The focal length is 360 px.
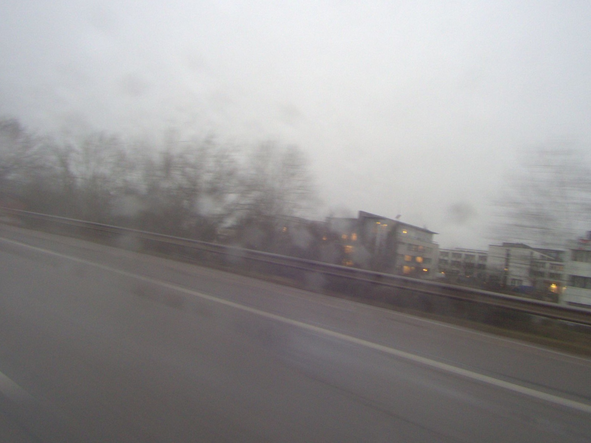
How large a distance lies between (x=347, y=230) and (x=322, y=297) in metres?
27.0

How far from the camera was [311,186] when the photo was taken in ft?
70.7

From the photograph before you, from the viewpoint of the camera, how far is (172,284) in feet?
27.4

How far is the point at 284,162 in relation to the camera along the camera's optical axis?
20.3 metres

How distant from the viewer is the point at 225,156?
28548 mm

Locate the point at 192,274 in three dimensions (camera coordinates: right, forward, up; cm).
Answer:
(-283, 1019, -141)

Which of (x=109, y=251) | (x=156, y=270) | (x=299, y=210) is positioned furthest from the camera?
(x=299, y=210)

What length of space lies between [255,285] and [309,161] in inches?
528

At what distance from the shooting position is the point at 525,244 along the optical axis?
1310 cm

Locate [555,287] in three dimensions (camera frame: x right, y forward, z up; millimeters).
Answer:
(8254, 11153, -2009)

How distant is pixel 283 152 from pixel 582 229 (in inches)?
558

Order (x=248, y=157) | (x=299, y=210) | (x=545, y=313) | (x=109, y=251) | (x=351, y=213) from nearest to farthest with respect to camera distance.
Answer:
1. (x=545, y=313)
2. (x=109, y=251)
3. (x=248, y=157)
4. (x=299, y=210)
5. (x=351, y=213)

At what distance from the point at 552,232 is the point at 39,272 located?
14.9 m

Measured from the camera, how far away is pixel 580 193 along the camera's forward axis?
10.3 meters

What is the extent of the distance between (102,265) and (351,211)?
29064mm

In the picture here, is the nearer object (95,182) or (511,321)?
(511,321)

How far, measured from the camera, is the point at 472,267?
12.2m

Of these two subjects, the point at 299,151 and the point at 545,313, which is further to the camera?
the point at 299,151

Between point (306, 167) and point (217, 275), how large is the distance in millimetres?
12308

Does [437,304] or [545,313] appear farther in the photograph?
[437,304]

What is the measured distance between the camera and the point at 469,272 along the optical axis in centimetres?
1185

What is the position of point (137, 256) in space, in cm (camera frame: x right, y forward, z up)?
(-544, 1287, -116)

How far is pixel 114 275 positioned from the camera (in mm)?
8462
